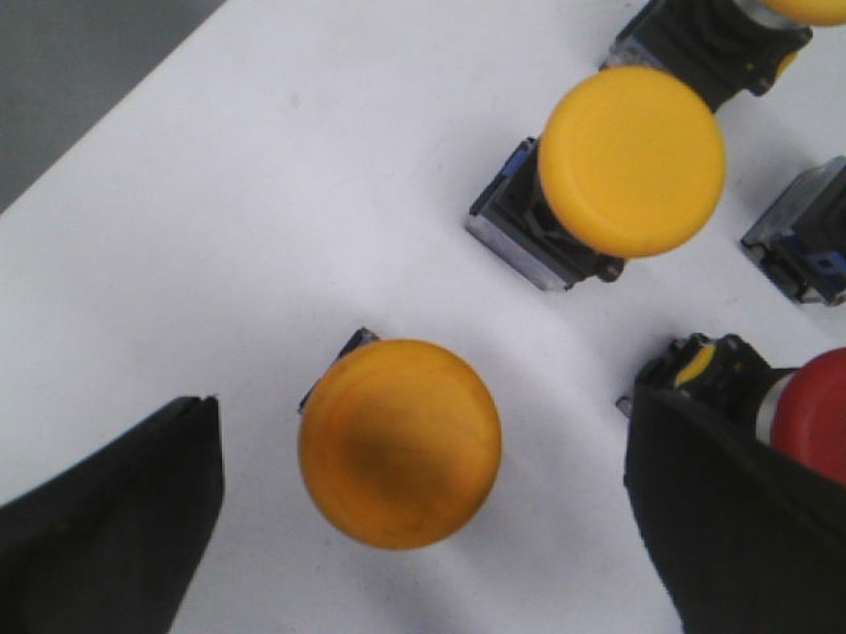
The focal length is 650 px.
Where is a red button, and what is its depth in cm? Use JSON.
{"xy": [809, 428], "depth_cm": 12.8}
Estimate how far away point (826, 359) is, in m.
0.13
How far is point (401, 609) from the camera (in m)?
0.19
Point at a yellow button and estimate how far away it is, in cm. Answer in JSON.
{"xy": [632, 152], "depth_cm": 12.9}
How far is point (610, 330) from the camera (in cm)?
20.4
